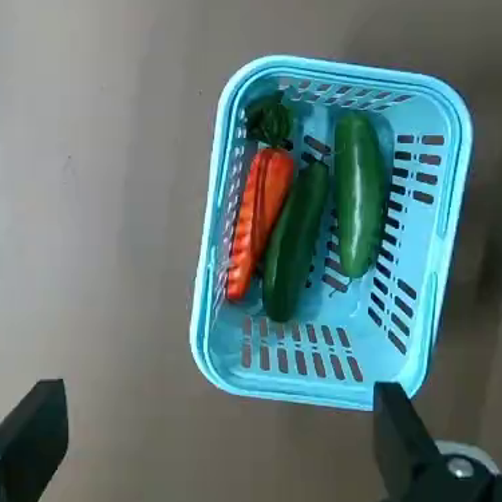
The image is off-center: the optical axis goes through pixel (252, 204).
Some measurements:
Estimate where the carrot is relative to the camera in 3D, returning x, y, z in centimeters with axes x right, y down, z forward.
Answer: (1.7, -2.5, 51.2)
